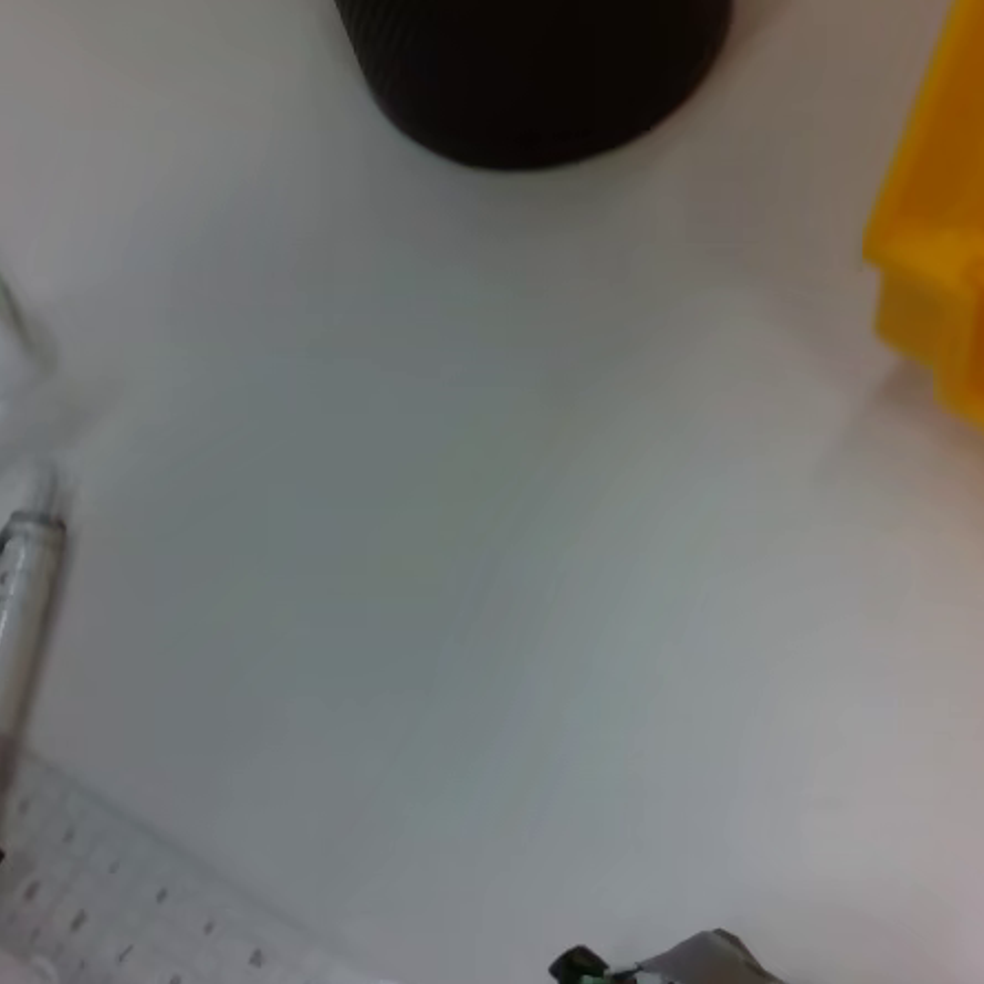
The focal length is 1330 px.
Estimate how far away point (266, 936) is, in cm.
22.2
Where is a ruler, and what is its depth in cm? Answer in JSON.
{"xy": [111, 912], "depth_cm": 22.7}
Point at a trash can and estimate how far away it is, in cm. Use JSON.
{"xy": [505, 78], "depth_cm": 25.3}
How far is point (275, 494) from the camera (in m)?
0.253
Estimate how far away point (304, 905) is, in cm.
22.4
